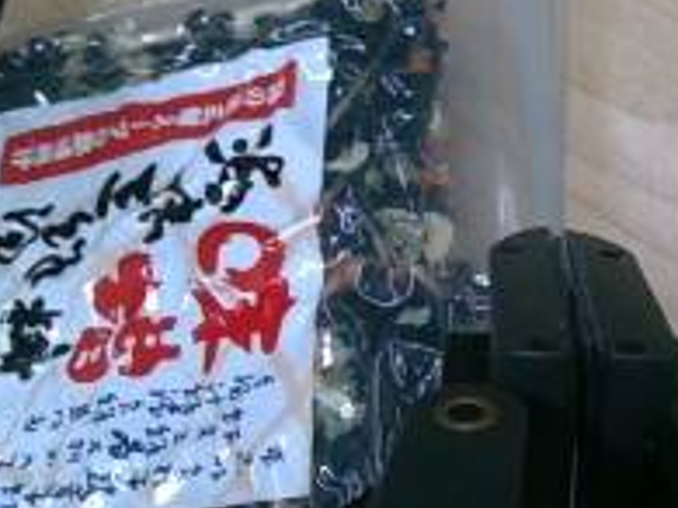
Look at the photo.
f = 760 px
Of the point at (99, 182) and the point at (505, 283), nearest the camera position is the point at (505, 283).
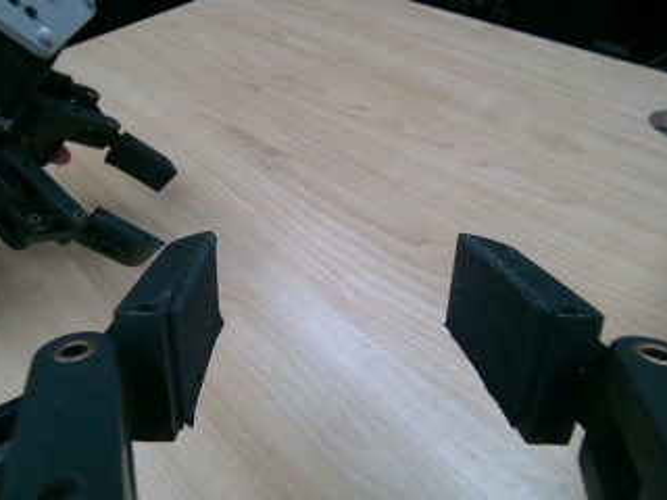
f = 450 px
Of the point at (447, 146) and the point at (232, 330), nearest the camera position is the point at (232, 330).
